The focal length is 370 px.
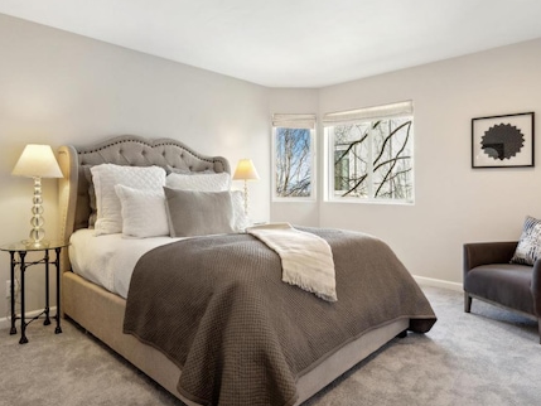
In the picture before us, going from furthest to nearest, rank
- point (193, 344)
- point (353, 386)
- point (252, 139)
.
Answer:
1. point (252, 139)
2. point (353, 386)
3. point (193, 344)

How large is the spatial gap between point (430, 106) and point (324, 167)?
153 centimetres

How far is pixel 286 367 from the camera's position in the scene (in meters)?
1.51

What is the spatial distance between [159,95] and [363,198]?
2.81 m

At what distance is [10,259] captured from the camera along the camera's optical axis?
9.05 feet

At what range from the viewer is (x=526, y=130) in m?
3.52

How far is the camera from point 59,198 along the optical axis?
10.2 feet

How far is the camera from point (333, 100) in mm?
4966

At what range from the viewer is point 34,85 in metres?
2.93

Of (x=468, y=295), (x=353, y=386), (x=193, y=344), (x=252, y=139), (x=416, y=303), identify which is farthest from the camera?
(x=252, y=139)

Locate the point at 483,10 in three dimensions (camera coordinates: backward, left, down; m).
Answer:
(-2.87, -1.62, -1.48)

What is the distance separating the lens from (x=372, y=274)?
241 cm

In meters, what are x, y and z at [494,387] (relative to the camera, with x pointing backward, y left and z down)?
(-2.09, -1.21, 1.00)

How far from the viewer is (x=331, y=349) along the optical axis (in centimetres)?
192

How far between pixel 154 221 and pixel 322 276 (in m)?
1.39

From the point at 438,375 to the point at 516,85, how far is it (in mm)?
2841

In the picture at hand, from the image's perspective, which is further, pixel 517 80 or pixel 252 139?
pixel 252 139

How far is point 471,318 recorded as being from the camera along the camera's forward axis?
3.16m

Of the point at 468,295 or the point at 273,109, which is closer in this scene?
the point at 468,295

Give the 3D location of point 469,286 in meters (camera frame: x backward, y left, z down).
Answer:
(-3.20, -1.66, 0.70)

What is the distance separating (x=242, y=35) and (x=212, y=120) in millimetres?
1272

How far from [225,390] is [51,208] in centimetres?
247

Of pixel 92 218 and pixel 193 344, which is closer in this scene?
pixel 193 344
